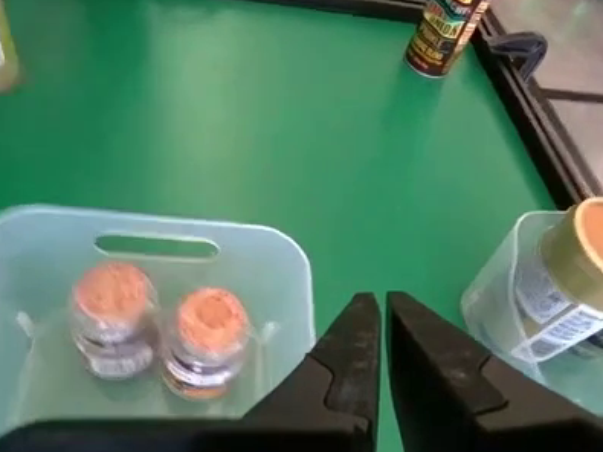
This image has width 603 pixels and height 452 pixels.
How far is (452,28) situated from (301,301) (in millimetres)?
321

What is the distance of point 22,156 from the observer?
32.6 cm

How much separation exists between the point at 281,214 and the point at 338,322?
26.2 cm

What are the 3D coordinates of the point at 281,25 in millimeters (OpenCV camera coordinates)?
(-18, -190, 472)

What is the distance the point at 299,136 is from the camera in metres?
0.395

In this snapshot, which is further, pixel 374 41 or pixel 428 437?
pixel 374 41

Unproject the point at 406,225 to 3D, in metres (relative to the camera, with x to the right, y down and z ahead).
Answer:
(0.079, -0.001, 0.369)

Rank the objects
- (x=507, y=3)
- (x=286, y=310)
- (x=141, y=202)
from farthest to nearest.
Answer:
1. (x=507, y=3)
2. (x=141, y=202)
3. (x=286, y=310)

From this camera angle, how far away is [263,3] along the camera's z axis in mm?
485

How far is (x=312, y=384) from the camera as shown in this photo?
0.066m

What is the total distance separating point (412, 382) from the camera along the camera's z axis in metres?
0.082

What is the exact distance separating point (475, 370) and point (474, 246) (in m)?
0.323

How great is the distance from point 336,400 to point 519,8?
113.60 inches

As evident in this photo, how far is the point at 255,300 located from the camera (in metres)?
0.268

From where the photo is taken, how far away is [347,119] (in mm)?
418

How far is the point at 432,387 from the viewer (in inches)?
2.77

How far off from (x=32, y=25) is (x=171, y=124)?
0.141m

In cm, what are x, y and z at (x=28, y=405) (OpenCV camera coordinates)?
(-13.3, 8.7, 24.5)

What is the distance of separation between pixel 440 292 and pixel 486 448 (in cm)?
29.8

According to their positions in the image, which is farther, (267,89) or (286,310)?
(267,89)

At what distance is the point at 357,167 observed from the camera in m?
0.390

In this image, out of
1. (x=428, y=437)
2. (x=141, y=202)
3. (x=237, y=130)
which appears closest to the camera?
(x=428, y=437)

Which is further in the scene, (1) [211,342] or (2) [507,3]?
(2) [507,3]
